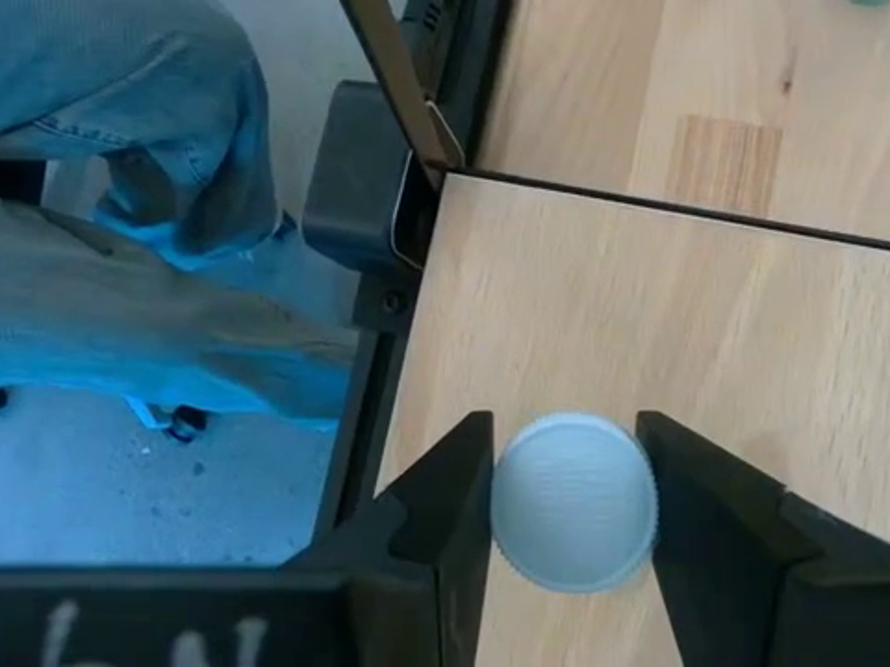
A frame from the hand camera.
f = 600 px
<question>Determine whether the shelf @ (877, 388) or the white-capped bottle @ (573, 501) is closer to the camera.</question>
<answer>The white-capped bottle</answer>
